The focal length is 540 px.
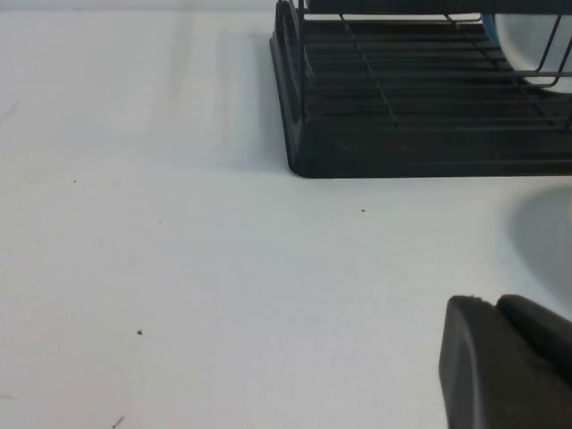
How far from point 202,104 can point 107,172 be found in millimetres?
116

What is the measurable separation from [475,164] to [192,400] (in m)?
0.257

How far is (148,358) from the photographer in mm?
277

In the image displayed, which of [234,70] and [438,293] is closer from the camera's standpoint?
[438,293]

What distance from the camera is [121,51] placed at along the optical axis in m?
0.551

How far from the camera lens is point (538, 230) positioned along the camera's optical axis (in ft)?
1.157

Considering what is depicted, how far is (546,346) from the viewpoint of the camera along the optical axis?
0.302ft

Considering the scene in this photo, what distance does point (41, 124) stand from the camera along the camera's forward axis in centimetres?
44.6

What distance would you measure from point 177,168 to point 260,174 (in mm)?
62

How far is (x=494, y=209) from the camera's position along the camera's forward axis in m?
0.369

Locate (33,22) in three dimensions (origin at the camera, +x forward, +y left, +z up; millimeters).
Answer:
(603, 280, 217)

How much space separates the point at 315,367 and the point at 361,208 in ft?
0.429

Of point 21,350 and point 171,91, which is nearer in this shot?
point 21,350

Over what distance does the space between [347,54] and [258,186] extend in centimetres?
21.5

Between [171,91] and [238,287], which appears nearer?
[238,287]

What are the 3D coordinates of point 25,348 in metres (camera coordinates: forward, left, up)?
(0.284, 0.136, -0.066)

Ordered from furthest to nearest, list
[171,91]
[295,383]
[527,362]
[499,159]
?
[171,91]
[499,159]
[295,383]
[527,362]

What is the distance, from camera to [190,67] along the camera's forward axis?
0.528 meters

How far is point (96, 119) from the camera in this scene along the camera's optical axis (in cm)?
45.3

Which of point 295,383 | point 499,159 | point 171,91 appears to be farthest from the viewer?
point 171,91

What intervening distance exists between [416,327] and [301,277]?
0.071 m

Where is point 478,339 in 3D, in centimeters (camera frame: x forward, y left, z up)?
(9.4, -3.3, -2.0)

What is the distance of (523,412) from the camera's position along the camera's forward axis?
0.072 metres
